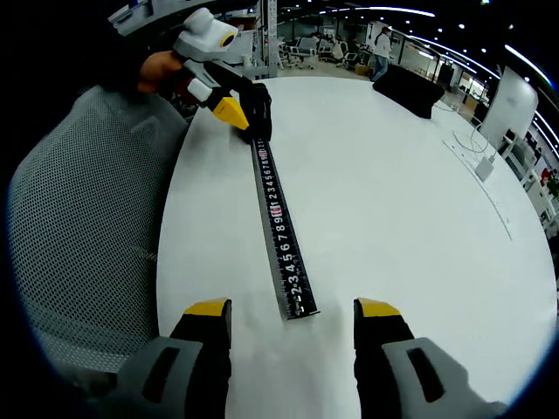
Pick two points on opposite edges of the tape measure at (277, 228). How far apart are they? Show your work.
Real size: about 2.7 cm
Edges: (264, 232), (292, 224)
Size in pixels = sqrt((292 - 264)^2 + (232 - 224)^2) = 29 px
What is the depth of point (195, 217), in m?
0.192
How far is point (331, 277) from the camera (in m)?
0.155
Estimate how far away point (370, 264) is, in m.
0.161
